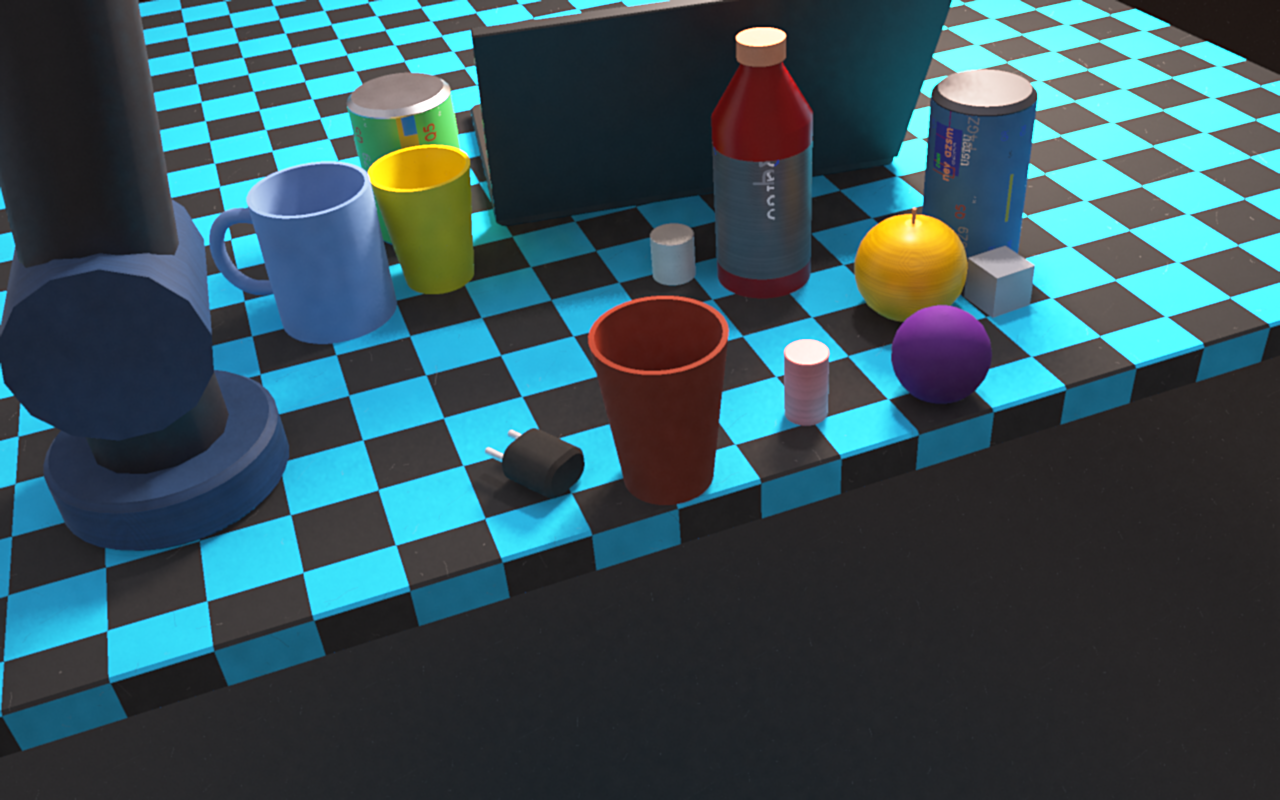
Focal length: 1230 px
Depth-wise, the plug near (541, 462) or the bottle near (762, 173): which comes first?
the plug

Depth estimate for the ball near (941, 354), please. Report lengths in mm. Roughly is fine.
around 686 mm

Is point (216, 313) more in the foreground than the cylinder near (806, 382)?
no

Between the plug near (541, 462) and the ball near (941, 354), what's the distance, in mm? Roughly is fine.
around 230 mm

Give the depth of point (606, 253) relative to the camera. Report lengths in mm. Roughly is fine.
around 892 mm

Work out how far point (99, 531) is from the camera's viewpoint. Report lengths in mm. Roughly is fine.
around 660 mm

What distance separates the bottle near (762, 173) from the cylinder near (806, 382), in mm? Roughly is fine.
around 154 mm

